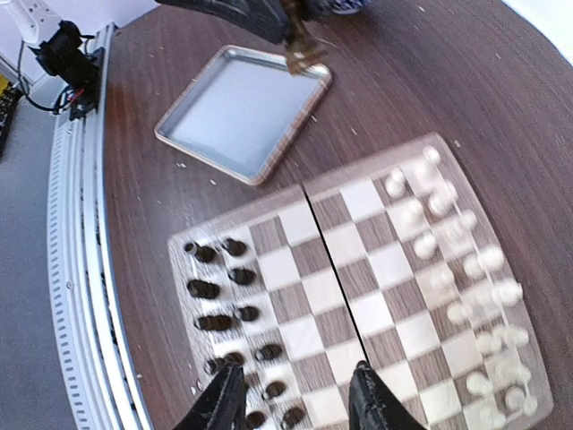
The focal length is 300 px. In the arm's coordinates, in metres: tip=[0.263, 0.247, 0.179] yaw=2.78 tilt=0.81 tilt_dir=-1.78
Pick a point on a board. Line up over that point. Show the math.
Board: pixel (341, 291)
Spot straight below the gripper: (326, 349)
Error right in the image ≈ 0.015 m
Error up in the image ≈ 0.046 m
Image right, in the arm's axes = (cos(yaw), sin(yaw)) = (cos(2.78), sin(2.78)) = (-0.935, 0.354)
Image up, in the arm's axes = (-sin(yaw), cos(yaw)) = (-0.354, -0.935)
Move = error right * image right + error up * image up = 0.015 * (-0.935, 0.354) + 0.046 * (-0.354, -0.935) = (-0.030, -0.038) m
Target = tip + move = (0.263, 0.247) + (-0.030, -0.038) = (0.233, 0.209) m
Length of the move = sqrt((-0.030)^2 + (-0.038)^2) = 0.048 m
Lined up already (within 0.02 m)? 0.048 >= 0.02, so no
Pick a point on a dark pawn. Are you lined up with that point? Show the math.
Dark pawn: pixel (234, 246)
Spot straight below the gripper: (326, 349)
Error right in the image ≈ -0.072 m
Error up in the image ≈ 0.085 m
Image right, in the arm's axes = (cos(yaw), sin(yaw)) = (cos(2.78), sin(2.78)) = (-0.935, 0.354)
Image up, in the arm's axes = (-sin(yaw), cos(yaw)) = (-0.354, -0.935)
Move = error right * image right + error up * image up = -0.072 * (-0.935, 0.354) + 0.085 * (-0.354, -0.935) = (0.037, -0.105) m
Target = tip + move = (0.263, 0.247) + (0.037, -0.105) = (0.300, 0.142) m
Length of the move = sqrt(0.037^2 + (-0.105)^2) = 0.111 m
Lined up (within 0.02 m)? 0.111 >= 0.02, so no
